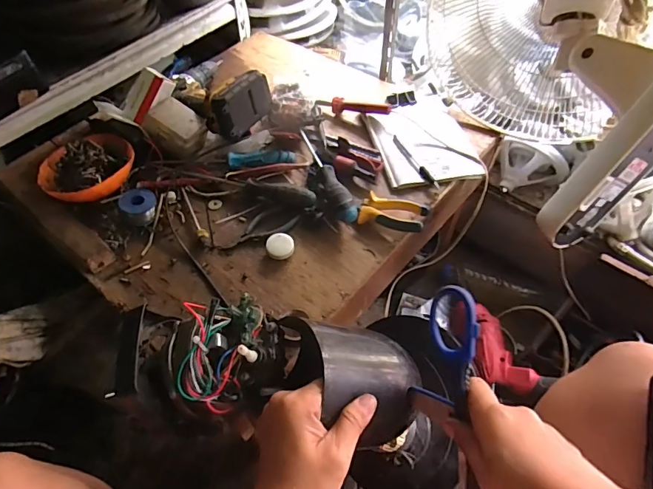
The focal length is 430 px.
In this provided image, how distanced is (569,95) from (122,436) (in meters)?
0.999

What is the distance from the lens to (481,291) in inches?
35.18

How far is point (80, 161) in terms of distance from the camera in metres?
0.611

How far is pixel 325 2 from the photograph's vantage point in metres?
1.133

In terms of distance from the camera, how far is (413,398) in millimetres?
387

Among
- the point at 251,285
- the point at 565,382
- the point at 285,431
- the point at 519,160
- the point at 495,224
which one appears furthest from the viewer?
the point at 495,224

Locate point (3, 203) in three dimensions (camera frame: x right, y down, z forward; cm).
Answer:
(-63.9, -8.1, 79.5)

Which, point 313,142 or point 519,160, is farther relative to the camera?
point 519,160

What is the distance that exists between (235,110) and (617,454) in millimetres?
638

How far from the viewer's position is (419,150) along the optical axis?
72.9 centimetres

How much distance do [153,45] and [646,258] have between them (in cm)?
95.3

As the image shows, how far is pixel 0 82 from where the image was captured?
637mm

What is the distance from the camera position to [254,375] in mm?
368

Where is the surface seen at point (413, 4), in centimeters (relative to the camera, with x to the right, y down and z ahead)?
(21.3, -60.3, 111.3)

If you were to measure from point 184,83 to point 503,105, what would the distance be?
0.598 meters

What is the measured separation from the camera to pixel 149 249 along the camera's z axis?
626 millimetres

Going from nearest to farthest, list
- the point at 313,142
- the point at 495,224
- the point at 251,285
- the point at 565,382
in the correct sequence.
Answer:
the point at 565,382
the point at 251,285
the point at 313,142
the point at 495,224

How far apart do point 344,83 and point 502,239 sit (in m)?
0.534

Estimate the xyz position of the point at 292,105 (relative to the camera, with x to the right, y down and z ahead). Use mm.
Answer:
(-63, -249, 774)

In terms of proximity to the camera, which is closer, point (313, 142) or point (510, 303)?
point (313, 142)

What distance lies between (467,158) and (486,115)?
0.190 m

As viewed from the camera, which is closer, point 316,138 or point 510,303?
point 316,138

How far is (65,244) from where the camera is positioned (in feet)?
1.915
